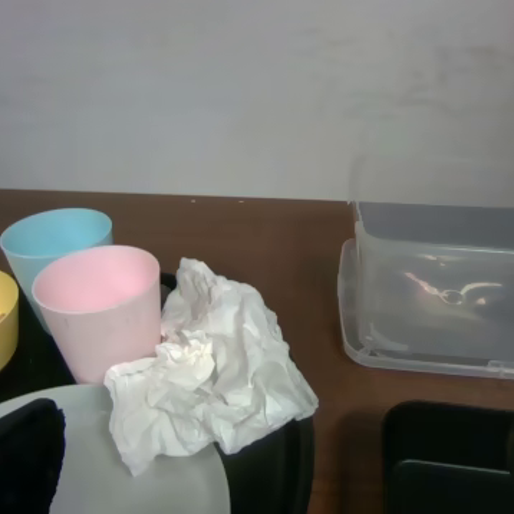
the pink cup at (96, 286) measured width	0.07 metres
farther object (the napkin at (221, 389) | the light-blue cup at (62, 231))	The light-blue cup
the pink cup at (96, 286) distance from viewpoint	0.33 metres
